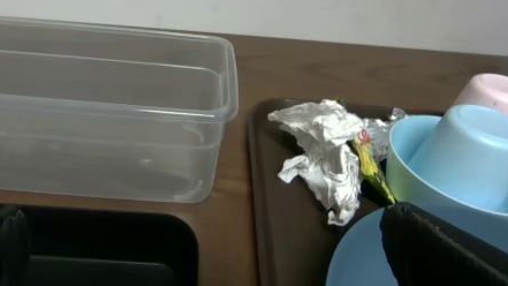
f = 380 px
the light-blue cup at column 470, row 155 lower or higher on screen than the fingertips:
higher
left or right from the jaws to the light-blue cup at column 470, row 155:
right
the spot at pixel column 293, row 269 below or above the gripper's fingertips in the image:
below
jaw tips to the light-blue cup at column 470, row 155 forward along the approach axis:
15.6 cm
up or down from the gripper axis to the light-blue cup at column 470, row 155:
down
